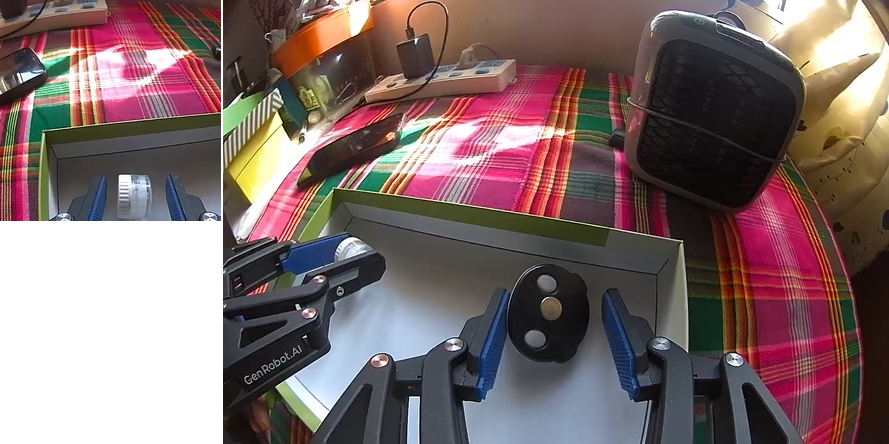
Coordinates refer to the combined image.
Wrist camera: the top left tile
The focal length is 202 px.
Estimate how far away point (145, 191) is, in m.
0.109
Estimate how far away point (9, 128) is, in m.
0.154
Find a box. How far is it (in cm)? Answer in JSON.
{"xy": [161, 124], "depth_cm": 13.4}
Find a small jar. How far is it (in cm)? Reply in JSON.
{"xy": [134, 196], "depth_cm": 10.6}
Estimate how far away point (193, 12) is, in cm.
36.6
